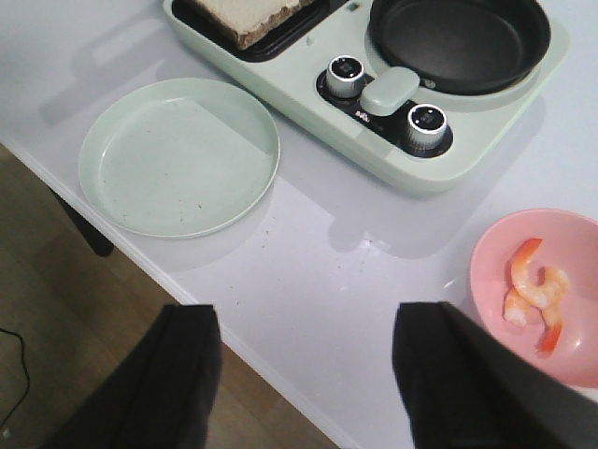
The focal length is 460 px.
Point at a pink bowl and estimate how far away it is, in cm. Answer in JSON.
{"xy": [581, 313], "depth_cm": 35.9}
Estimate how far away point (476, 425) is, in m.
0.07
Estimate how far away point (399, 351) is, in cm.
10.7
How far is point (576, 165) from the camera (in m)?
0.45
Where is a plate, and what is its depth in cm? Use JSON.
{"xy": [180, 155], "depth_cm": 45.2}
